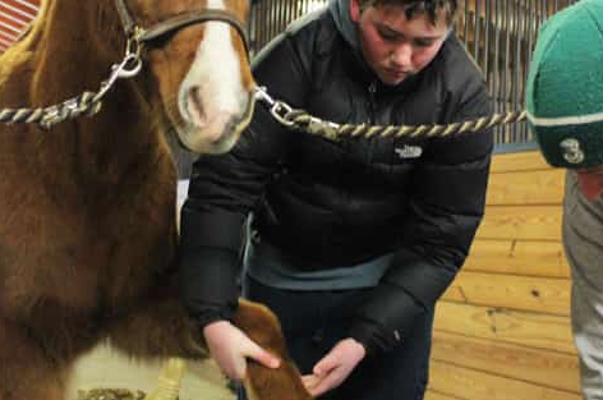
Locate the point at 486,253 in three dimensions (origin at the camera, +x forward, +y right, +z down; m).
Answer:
(3.25, 0.66, 0.19)

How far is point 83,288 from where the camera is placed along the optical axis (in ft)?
5.91

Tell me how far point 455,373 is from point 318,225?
1752 mm

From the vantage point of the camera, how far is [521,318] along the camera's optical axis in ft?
10.0

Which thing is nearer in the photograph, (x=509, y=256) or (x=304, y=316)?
(x=304, y=316)

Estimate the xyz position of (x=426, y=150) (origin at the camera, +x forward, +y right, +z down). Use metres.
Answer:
(1.84, 0.25, -0.10)

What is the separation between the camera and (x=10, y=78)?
2061mm

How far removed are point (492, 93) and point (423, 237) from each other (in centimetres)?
160

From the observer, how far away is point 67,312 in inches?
71.4

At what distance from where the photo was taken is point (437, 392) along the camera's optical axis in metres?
3.52

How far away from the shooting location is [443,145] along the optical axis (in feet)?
5.99

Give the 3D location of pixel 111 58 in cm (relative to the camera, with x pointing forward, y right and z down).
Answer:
(177, -36, -27)

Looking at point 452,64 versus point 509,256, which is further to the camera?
point 509,256

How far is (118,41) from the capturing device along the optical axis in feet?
5.67

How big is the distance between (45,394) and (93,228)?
0.34 meters

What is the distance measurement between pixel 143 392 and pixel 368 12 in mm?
3886

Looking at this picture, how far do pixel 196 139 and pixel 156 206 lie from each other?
56 cm

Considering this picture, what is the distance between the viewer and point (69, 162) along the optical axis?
71.9 inches

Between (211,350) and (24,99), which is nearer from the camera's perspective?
(211,350)

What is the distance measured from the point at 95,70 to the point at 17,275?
0.43 m

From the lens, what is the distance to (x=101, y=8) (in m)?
1.75

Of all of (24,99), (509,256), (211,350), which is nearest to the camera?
(211,350)

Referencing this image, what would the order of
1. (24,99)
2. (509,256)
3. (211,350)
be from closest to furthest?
(211,350)
(24,99)
(509,256)
